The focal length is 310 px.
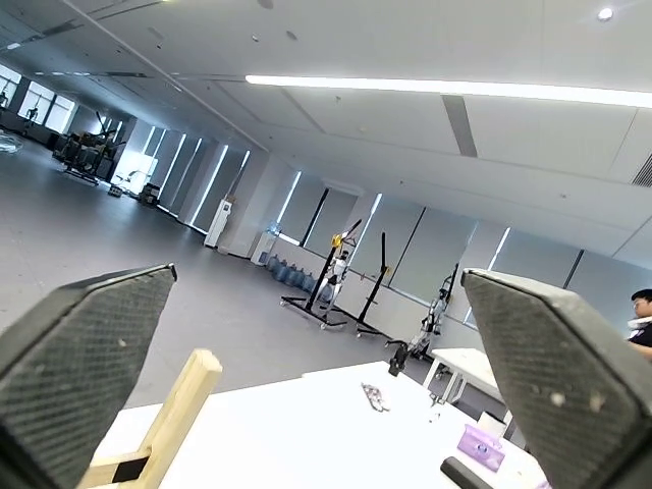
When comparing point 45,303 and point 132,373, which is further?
point 132,373

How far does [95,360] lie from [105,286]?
15 mm

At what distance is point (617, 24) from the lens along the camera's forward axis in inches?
54.51

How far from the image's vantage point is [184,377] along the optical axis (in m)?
0.277

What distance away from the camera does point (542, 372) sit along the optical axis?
0.060m

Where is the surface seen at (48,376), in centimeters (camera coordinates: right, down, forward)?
(-4.4, 1.8, 4.9)

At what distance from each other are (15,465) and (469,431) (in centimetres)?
105.1

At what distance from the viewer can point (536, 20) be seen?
5.038ft

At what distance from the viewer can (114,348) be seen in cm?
6.9

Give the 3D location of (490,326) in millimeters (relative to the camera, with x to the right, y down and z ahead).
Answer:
(43, 17, 81)

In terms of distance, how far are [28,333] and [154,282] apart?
3.8 centimetres

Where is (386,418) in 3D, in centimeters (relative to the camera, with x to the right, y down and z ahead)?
(17.9, 46.1, 90.5)

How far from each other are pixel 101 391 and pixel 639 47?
2.336 m

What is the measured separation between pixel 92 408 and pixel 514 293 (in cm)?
9.2

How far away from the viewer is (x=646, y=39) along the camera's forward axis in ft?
4.544

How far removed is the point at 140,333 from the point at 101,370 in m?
0.016

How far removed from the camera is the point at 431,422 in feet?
3.407

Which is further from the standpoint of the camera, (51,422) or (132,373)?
(132,373)

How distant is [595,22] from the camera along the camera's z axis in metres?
1.422

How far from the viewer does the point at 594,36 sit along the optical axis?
148.4 centimetres
